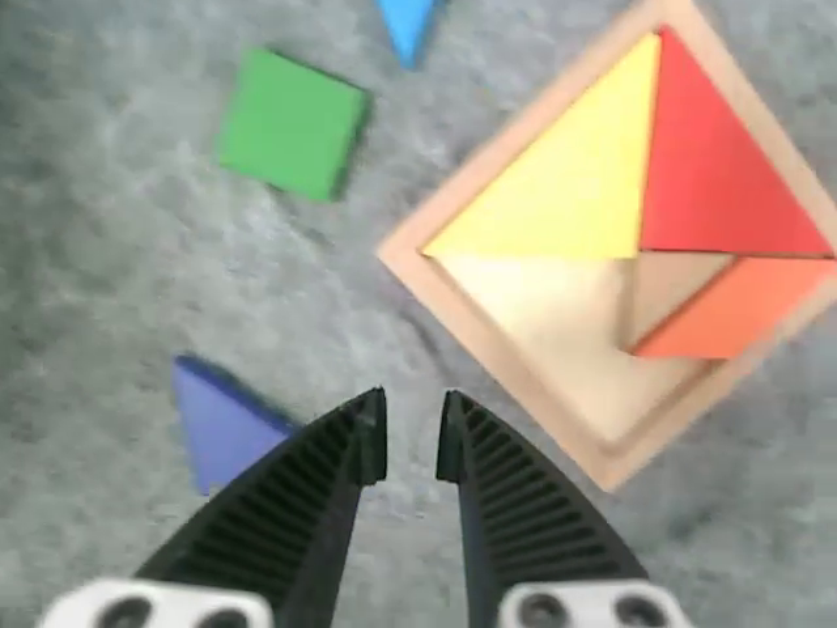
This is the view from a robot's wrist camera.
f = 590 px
Turning the image 90 degrees counterclockwise, in which half would the red triangle at x=712, y=169 land, top or bottom?
A: bottom
B: top
Answer:
B
With pixel x growing to the right, is the x of the dark blue triangle at x=221, y=427 minus the x of the orange triangle at x=733, y=308 positive or negative?
A: negative
B: positive
Answer:
A
In pixel coordinates where y counts downward from the top row, which of the light blue triangle at x=407, y=20 or the orange triangle at x=733, y=308 has the larger y value?
A: the light blue triangle
B: the orange triangle
Answer:
B
In a swap of the light blue triangle at x=407, y=20 and the yellow triangle at x=576, y=182, is the yellow triangle at x=576, y=182's trip across the image toward the right or left?
A: right
B: left
Answer:
B
Suppose the image is cut in two down the middle and only the right piece is saved. Is the green square in the saved piece?
A: yes
B: no
Answer:
B
